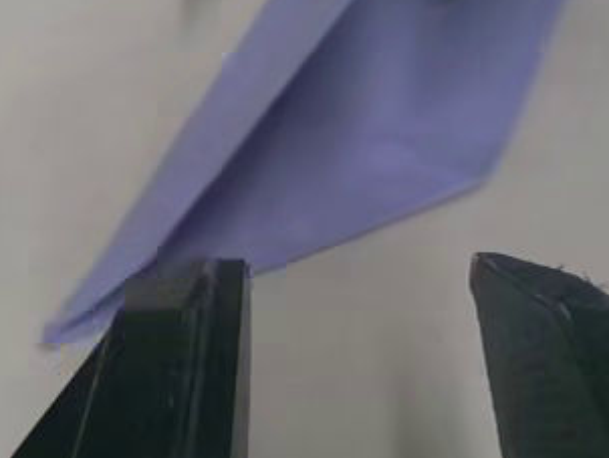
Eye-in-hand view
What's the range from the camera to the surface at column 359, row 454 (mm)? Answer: 143 mm
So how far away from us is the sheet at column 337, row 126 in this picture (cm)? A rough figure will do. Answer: 17 cm
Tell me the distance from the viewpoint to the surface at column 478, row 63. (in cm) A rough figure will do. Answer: 18 cm
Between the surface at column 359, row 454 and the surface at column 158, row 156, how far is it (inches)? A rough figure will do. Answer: 3 in
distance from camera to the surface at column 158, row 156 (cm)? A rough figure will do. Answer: 19 cm
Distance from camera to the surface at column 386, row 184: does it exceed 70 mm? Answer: yes
